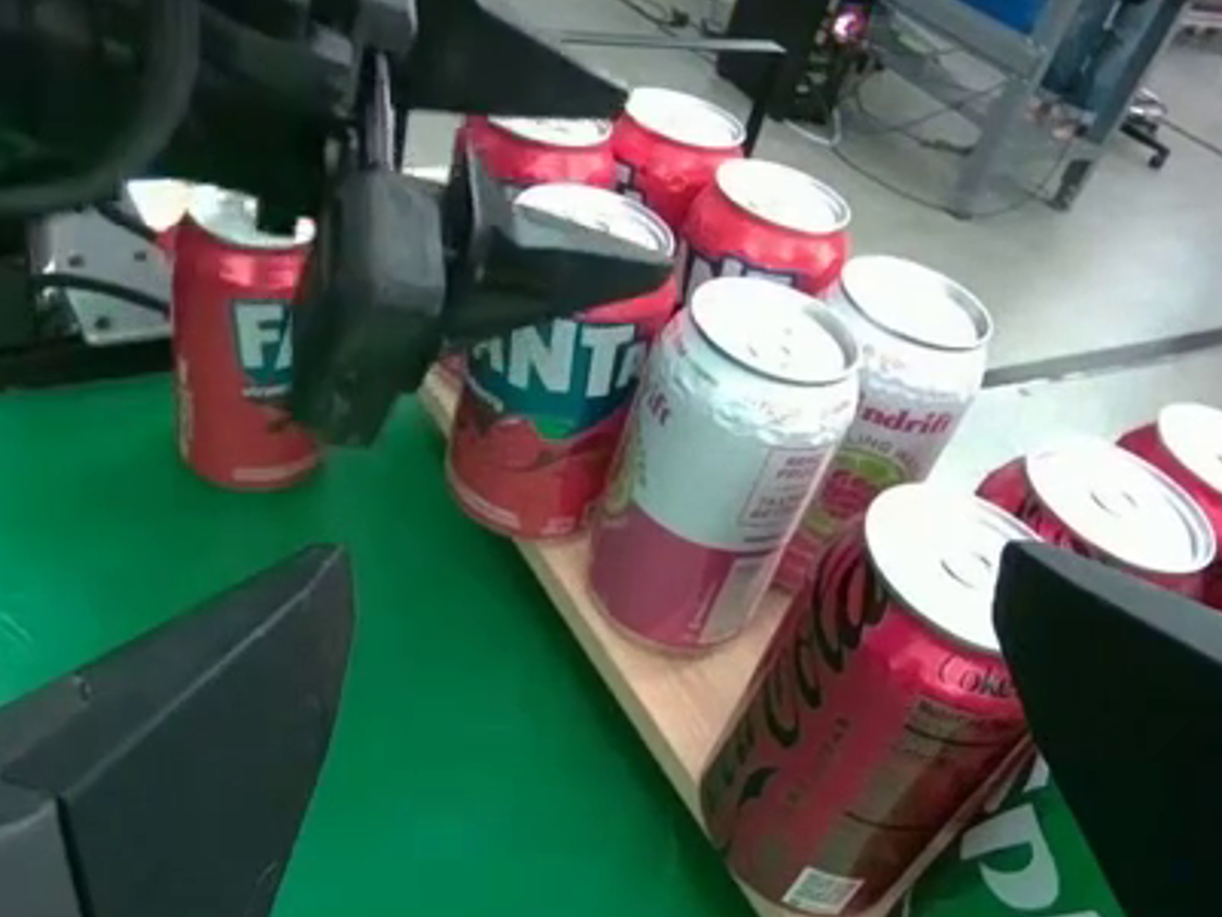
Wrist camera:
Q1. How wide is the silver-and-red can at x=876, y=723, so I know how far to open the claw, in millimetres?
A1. 60 millimetres

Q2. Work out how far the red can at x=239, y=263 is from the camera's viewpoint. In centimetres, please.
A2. 35.3 centimetres

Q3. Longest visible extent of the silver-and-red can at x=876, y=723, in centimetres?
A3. 12.6 centimetres

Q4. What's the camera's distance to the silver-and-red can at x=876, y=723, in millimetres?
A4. 232 millimetres

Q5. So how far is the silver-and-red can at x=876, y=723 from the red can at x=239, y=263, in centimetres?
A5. 26.2 centimetres

